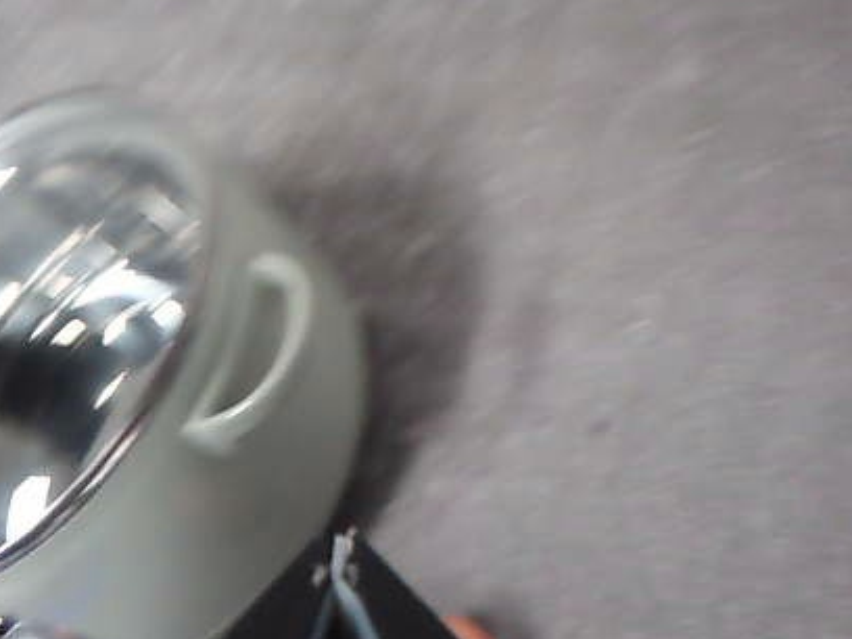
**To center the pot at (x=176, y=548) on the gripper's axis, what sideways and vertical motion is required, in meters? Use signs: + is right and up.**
[-0.058, -0.109]

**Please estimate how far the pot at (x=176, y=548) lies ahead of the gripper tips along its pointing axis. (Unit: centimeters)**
18.3

